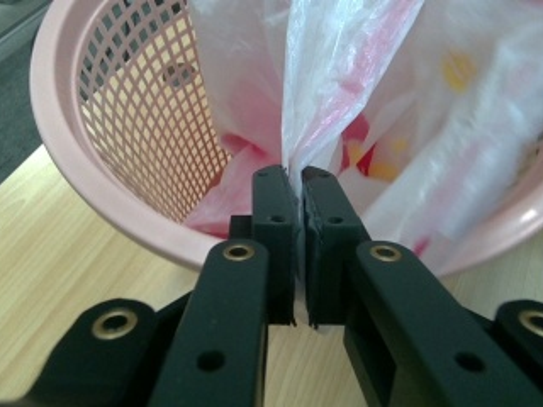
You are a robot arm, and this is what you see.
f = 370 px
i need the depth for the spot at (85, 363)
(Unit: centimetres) 5.1 centimetres
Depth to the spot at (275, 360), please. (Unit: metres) 0.346 metres
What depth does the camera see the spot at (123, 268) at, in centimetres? 38.6 centimetres
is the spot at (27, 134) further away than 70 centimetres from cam Yes
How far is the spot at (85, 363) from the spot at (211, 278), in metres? 0.025 metres
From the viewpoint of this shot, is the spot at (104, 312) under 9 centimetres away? Yes
